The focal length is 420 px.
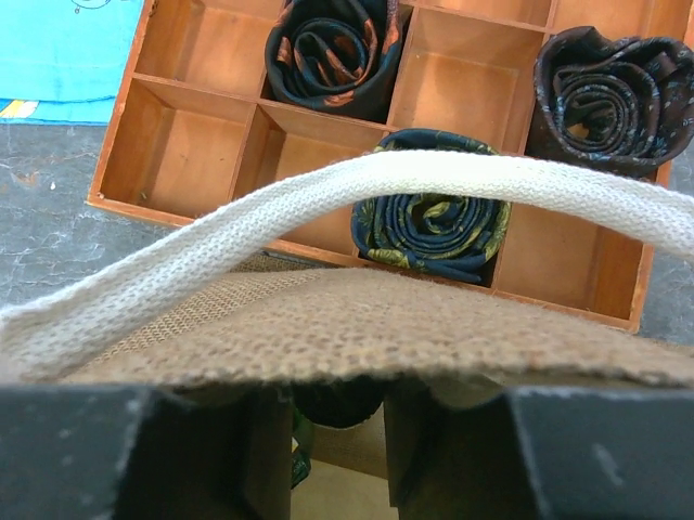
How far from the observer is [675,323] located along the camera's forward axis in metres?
0.292

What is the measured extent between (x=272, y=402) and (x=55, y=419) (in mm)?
45

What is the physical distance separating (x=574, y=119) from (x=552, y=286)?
0.114 meters

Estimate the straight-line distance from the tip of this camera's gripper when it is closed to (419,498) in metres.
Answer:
0.078

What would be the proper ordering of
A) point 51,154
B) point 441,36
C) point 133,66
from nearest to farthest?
1. point 133,66
2. point 441,36
3. point 51,154

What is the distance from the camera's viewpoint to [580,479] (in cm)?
3.0

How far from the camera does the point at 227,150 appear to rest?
307 millimetres

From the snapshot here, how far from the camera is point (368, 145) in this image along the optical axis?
0.288 m

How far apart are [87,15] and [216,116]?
128mm

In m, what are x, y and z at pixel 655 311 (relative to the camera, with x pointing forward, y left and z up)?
(0.293, -0.216, -0.035)

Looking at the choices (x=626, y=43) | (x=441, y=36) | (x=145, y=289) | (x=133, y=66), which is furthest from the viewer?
(x=441, y=36)

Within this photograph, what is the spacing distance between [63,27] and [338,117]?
23.2 cm

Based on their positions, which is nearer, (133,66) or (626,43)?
(626,43)

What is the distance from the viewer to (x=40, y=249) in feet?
1.016

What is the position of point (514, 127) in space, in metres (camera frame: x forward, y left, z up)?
(0.289, -0.115, 0.092)

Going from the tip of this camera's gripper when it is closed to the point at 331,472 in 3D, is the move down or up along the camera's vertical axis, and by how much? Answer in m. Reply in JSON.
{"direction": "down", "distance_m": 0.123}

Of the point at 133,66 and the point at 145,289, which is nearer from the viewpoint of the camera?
the point at 145,289

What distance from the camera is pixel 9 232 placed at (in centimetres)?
31.1

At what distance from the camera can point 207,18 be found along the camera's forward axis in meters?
0.315

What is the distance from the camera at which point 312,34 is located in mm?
261

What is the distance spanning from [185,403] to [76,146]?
34.5 centimetres

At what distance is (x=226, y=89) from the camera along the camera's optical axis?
0.311 m

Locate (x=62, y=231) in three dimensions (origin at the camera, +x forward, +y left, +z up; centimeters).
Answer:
(31.0, 21.0, 2.2)

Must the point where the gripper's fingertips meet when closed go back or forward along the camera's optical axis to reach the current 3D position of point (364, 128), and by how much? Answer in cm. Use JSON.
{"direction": "forward", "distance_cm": 11.2}

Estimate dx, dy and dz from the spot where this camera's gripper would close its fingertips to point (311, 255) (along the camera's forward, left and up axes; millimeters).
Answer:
(104, 19, 21)

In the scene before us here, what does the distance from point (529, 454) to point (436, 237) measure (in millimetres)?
229

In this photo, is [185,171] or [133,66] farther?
[185,171]
